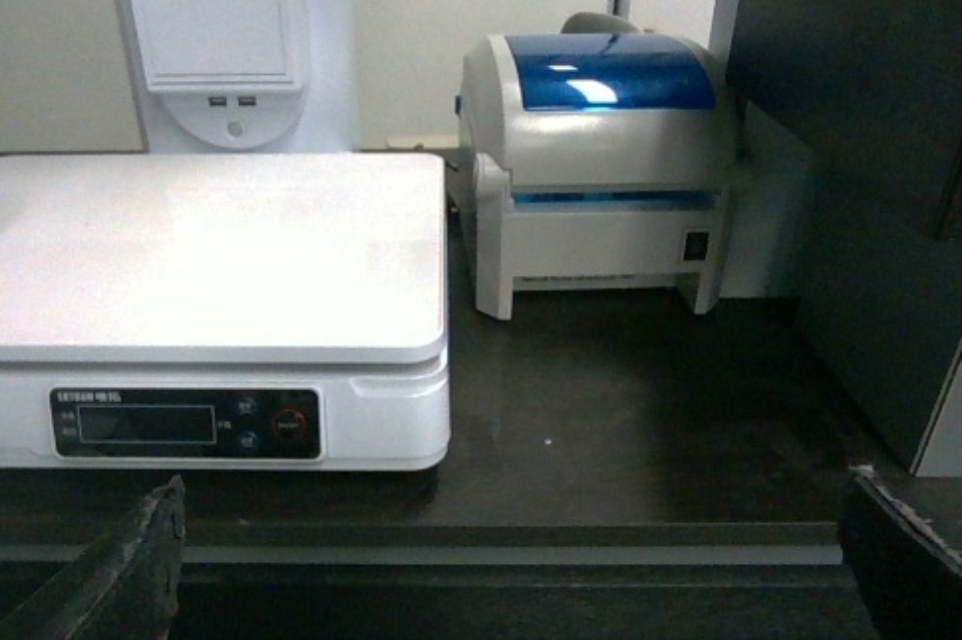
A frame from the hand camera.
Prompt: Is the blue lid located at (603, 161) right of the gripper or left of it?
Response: right

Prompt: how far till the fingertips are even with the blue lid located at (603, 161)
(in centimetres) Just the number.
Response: 41.9

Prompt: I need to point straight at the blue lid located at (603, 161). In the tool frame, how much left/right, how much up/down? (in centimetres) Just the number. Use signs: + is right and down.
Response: [9.3, 9.4]

